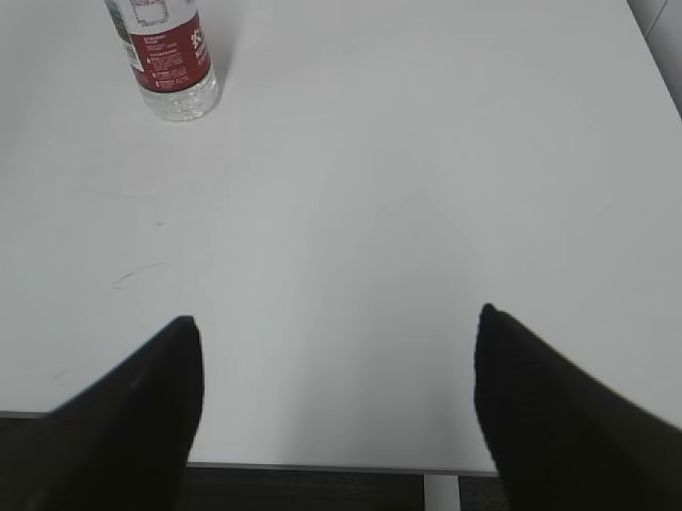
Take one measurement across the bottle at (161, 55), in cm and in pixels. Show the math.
Physical size ~ 5.9 cm
Endpoints: (131, 65), (204, 41)
Size in the image = sqrt((204 - 131)**2 + (65 - 41)**2) = 77 px
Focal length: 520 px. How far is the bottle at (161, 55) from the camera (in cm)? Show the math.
Distance = focal length * physical size / size in the image = 520 * 5.9 / 77 = 39.8 cm
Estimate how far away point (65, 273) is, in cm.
36.8
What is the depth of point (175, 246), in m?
0.38
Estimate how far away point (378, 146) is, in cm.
44.1
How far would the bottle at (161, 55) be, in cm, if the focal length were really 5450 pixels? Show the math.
Distance = focal length * physical size / size in the image = 5450 * 5.9 / 77 = 417.6 cm
